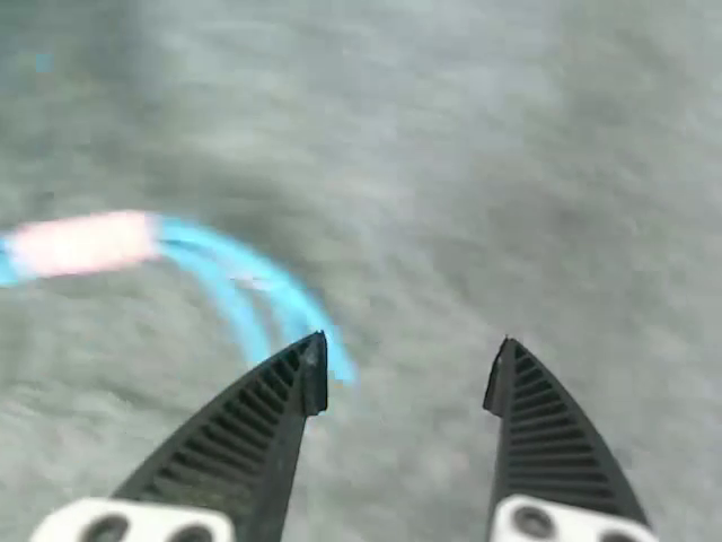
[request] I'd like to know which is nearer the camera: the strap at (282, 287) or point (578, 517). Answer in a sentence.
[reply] Between point (578, 517) and the strap at (282, 287), the nearer to the camera turns out to be point (578, 517).
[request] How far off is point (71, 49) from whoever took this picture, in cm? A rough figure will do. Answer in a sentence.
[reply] Along the camera's viewing axis, point (71, 49) is 18 centimeters out.
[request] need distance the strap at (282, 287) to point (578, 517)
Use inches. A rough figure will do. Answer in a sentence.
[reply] Measured in 3D, the distance from the strap at (282, 287) to point (578, 517) is 6 inches.
